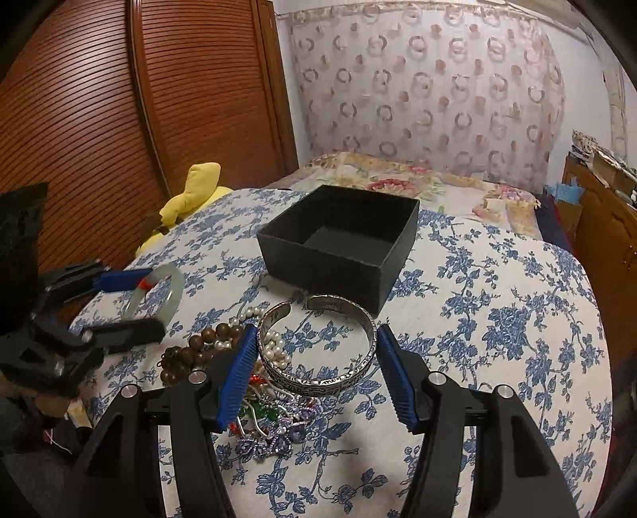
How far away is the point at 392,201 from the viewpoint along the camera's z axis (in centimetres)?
26.3

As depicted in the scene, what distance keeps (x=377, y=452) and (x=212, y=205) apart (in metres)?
0.50

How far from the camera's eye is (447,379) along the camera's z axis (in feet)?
0.24

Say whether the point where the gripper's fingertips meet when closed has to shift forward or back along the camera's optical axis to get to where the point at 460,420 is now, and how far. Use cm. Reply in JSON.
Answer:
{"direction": "back", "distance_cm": 7.6}

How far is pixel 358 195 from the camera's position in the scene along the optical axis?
0.28 meters

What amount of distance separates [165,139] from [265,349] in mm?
904

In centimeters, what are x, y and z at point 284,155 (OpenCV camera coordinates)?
(-20.0, -69.0, 137.1)

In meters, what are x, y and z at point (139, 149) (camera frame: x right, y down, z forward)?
(-0.646, -0.434, 0.635)

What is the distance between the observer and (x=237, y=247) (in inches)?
12.82

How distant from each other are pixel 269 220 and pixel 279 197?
89 mm

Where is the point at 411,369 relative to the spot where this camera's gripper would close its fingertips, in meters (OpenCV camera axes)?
(0.034, 0.001, -0.047)

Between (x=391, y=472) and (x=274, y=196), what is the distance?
44.6 centimetres

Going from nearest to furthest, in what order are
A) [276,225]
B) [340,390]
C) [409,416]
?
1. [409,416]
2. [340,390]
3. [276,225]

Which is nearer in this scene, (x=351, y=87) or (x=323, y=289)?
(x=323, y=289)

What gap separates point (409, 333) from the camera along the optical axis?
191mm

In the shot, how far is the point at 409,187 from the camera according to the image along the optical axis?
105.9 centimetres

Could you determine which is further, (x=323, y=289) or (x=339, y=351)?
(x=323, y=289)

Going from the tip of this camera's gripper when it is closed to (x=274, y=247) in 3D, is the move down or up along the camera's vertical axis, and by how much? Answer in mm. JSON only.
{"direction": "up", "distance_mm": 57}

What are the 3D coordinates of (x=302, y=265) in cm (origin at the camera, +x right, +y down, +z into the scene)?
(-1.3, -0.3, 22.0)

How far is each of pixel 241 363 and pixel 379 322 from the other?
14.3 centimetres

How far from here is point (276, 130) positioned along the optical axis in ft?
3.99

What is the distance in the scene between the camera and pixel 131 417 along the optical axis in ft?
0.16

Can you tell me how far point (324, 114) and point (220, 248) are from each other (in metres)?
2.08

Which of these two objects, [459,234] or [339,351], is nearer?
[339,351]

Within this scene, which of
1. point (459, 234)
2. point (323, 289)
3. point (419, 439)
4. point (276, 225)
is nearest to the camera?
point (419, 439)

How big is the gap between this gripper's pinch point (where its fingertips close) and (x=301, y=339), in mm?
78

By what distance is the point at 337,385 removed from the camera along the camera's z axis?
96 millimetres
